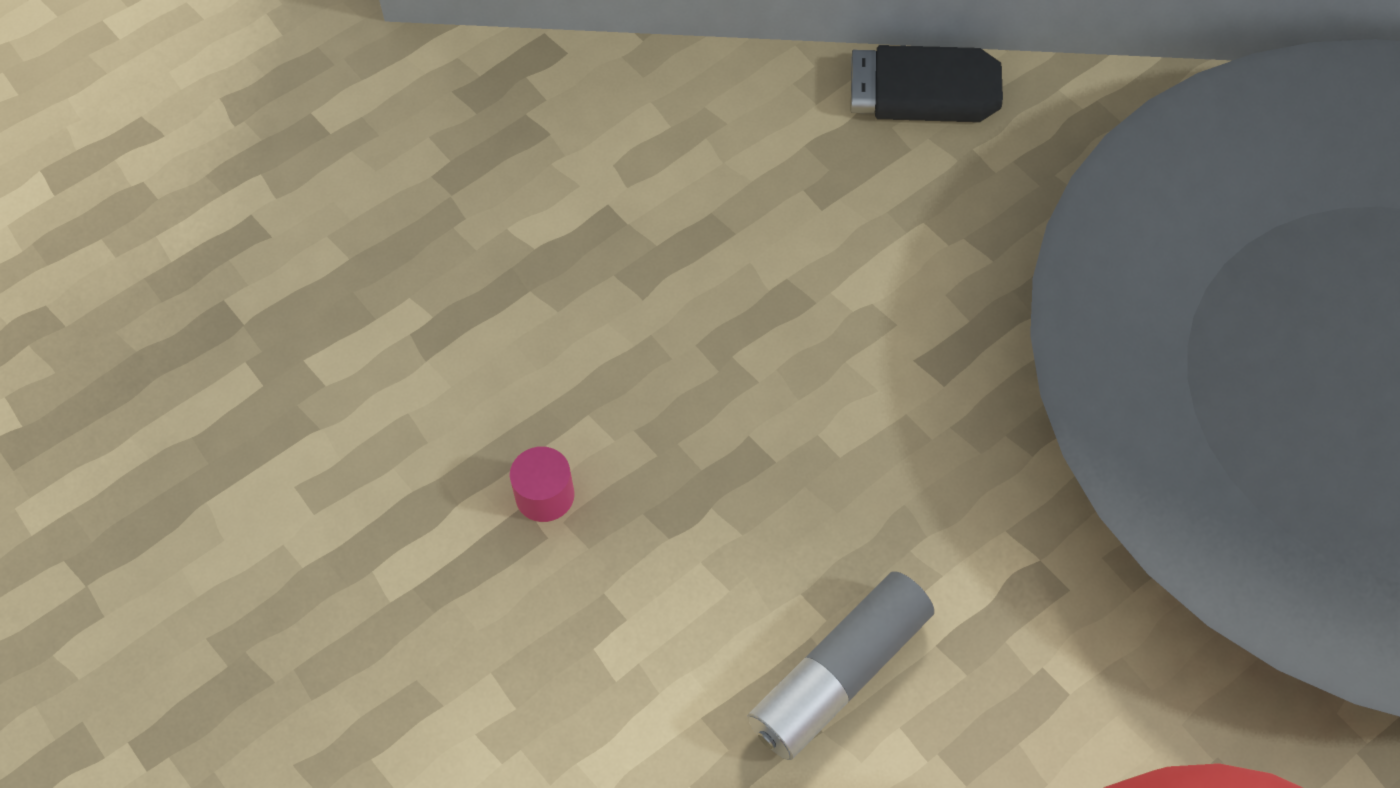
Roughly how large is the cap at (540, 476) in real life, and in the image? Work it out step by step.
Real size ≈ 1.9 cm
Endpoints: (533, 447), (551, 520)
Size in the image = √((551 - 533)² + (520 - 447)²) = 75 px
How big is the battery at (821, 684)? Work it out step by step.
Real size ≈ 5.2 cm
Endpoints: (763, 743), (919, 587)
Size in the image = √((919 - 763)² + (743 - 587)²) = 221 px
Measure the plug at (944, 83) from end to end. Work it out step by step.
Real size ≈ 4.3 cm
Endpoints: (851, 81), (1002, 85)
Size in the image = √((1002 - 851)² + (85 - 81)²) = 151 px
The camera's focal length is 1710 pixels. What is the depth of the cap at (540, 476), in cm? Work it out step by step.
Distance from the camera = focal length × real size / size in the image = 1710 × 1.9 / 75 = 43.3 cm
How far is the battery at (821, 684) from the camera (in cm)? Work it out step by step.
Distance from the camera = focal length × real size / size in the image = 1710 × 5.2 / 221 = 40.2 cm
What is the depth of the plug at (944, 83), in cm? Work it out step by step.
Distance from the camera = focal length × real size / size in the image = 1710 × 4.3 / 151 = 48.7 cm
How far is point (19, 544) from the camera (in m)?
0.43
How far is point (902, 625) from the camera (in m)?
0.40
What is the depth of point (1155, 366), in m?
0.44
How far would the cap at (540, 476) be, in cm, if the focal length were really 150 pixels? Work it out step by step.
Distance from the camera = focal length × real size / size in the image = 150 × 1.9 / 75 = 3.8 cm
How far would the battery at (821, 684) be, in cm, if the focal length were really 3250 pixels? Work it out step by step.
Distance from the camera = focal length × real size / size in the image = 3250 × 5.2 / 221 = 76.5 cm
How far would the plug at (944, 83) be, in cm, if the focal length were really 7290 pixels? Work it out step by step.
Distance from the camera = focal length × real size / size in the image = 7290 × 4.3 / 151 = 207.6 cm
